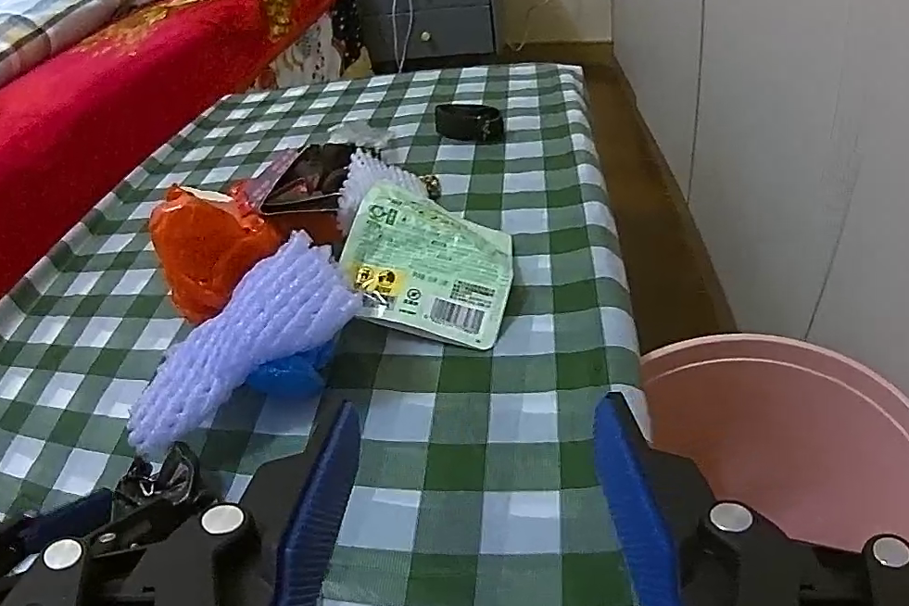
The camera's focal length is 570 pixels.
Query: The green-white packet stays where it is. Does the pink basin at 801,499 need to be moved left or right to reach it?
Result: left
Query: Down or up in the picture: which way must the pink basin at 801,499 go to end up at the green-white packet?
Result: up
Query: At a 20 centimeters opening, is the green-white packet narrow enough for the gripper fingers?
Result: yes
